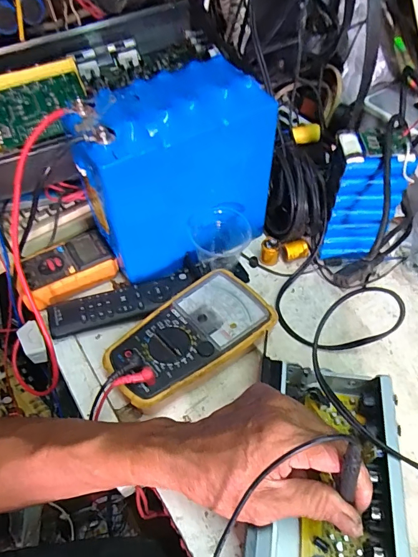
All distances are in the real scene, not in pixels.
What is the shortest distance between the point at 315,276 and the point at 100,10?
48.6 cm

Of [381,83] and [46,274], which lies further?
[381,83]

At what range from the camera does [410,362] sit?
15.74 inches

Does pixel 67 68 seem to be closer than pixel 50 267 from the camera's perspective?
No

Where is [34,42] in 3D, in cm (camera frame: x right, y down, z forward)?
(-23.7, -31.0, 58.3)

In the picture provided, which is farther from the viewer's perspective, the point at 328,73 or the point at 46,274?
the point at 328,73

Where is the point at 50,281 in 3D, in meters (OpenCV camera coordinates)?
(-0.178, 0.006, 0.447)

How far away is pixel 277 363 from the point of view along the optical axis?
1.164 feet

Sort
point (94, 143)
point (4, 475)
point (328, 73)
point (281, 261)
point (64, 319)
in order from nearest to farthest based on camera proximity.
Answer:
point (4, 475), point (94, 143), point (64, 319), point (281, 261), point (328, 73)

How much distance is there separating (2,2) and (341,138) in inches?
18.17

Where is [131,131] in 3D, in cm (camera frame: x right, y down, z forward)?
(-6.7, -12.1, 36.5)

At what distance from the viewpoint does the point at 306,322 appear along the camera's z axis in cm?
43.9

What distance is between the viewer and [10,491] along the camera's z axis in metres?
0.29

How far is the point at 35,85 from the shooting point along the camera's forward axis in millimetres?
512

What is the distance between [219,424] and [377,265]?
0.29 meters

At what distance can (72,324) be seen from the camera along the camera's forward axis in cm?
42.1

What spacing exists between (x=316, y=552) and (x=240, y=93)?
0.39 m

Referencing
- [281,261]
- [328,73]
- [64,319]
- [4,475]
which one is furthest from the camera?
[328,73]

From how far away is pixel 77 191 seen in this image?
48.3cm

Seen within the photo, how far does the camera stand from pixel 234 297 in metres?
0.41

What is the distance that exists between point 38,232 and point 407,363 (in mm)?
444

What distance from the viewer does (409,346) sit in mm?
411

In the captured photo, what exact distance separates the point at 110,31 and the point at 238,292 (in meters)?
0.43
